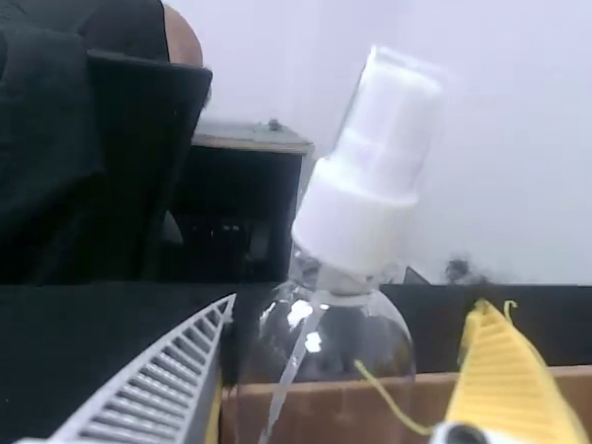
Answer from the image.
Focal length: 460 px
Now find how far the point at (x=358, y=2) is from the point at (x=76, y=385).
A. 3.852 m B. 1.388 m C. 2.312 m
B
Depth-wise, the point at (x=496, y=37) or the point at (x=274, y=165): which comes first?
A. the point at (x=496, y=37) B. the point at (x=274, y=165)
A
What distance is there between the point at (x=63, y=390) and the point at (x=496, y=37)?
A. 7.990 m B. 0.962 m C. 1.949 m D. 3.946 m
B
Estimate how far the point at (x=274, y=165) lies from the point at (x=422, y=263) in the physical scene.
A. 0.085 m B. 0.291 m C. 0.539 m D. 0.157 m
C
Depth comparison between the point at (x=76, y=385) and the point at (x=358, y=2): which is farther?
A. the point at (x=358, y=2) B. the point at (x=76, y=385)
A
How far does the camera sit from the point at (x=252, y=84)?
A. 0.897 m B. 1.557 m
B
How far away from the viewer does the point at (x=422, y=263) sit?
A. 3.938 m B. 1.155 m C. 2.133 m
B
